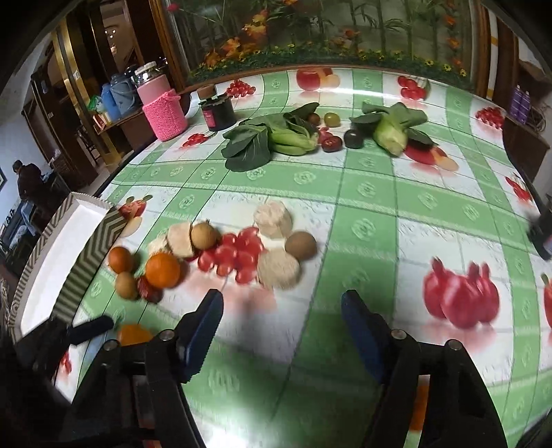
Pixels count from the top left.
**Which is at less depth: the point at 350,357 or the point at 254,60?**
point at 350,357

**What's the z-distance of the point at 208,135 from the camera in millimeters? Just the number.**
343

**Roughly how far is the point at 385,161 from the point at 247,399 in the actual scene in millimeters? Just the number.**
271

